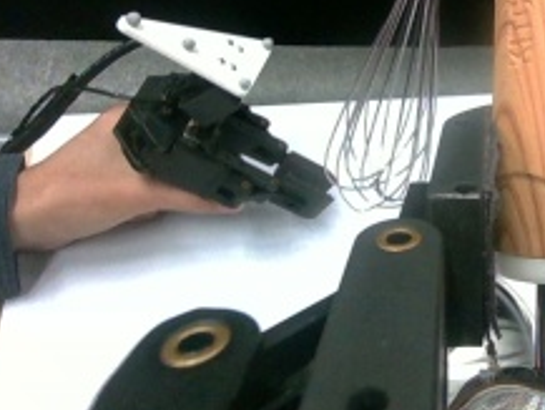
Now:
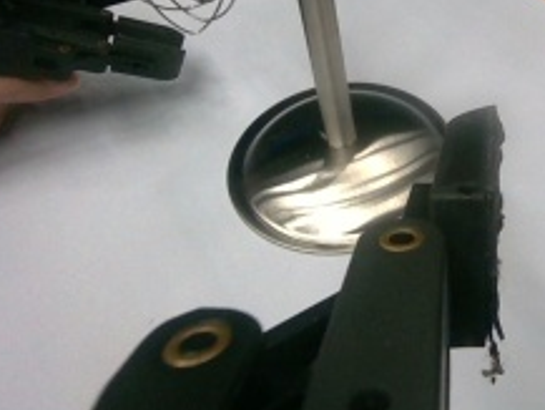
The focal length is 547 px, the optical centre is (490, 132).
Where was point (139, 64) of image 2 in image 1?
[293, 204]
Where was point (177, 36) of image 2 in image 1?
[328, 180]
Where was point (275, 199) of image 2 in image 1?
hidden
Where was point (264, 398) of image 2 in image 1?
on the gripper
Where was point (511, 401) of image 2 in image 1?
out of view
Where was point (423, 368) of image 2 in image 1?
on the gripper
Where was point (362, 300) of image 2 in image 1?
on the gripper
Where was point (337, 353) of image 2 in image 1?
on the gripper
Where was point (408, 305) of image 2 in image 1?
on the gripper
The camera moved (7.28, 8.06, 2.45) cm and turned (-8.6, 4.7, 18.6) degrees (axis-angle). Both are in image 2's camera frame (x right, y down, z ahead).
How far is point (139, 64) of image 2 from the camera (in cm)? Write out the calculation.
In image 1: (293, 204)
Lens distortion: small
Without the rotation = (293, 204) rotated by (8.6, -4.7, -18.6) degrees = (266, 191)
Disparity in x = 266 - 139 = 127 px
Pixels from centre = 266 - 490 = -224 px
Depth = (focal length × move right - pixels from centre × move ahead) / disparity = (547 × 7.28 - (-224) × 2.45) / 127 = (3982.16 - (-548.8)) / 127 = 4530.96 / 127 = 35.7 cm
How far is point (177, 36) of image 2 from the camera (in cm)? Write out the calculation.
In image 1: (328, 180)
Lens distortion: small
Without the rotation = (328, 180) rotated by (8.6, -4.7, -18.6) degrees = (291, 157)
Disparity in y = 157 - 36 = 121 px
Pixels from centre = 157 - 132 = 25 px
Depth = (focal length × move down - pixels from centre × move ahead) / disparity = (547 × 8.06 - 25 × 2.45) / 121 = (4408.82 - 61.25) / 121 = 4347.57 / 121 = 35.9 cm
